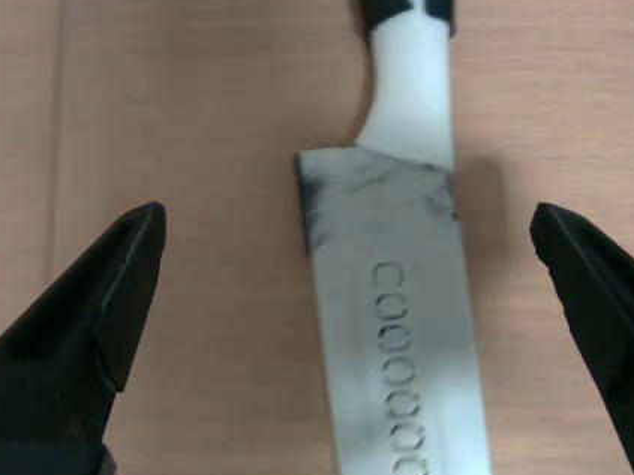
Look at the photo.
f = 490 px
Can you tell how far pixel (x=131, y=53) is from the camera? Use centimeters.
18.0
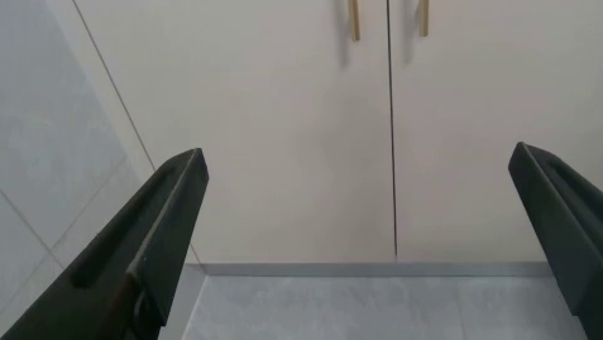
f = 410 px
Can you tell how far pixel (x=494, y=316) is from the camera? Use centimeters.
78.5
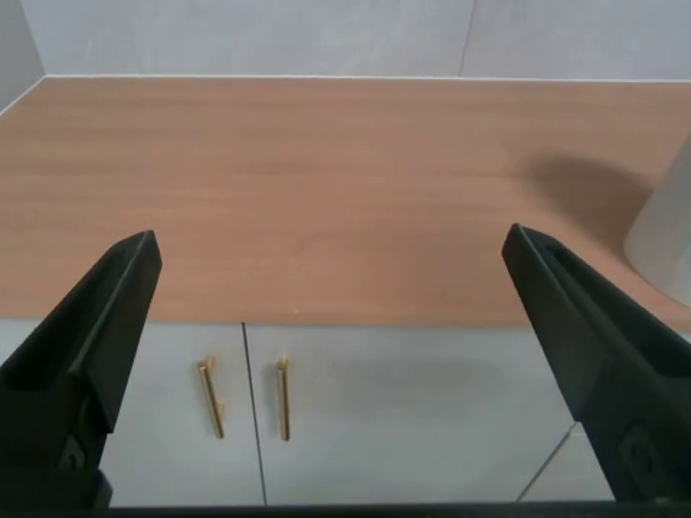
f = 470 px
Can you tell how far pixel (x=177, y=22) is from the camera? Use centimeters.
80.9
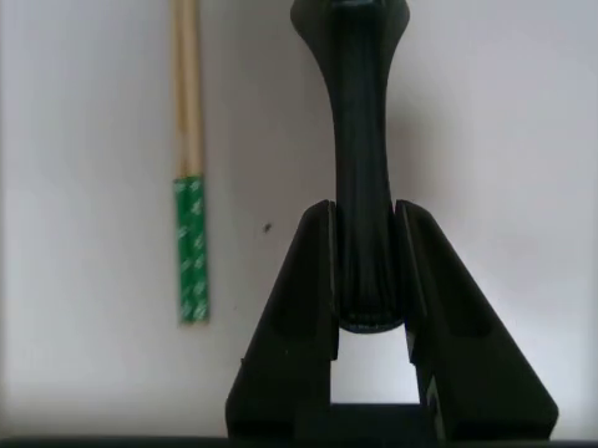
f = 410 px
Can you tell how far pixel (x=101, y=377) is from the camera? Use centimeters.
22.9
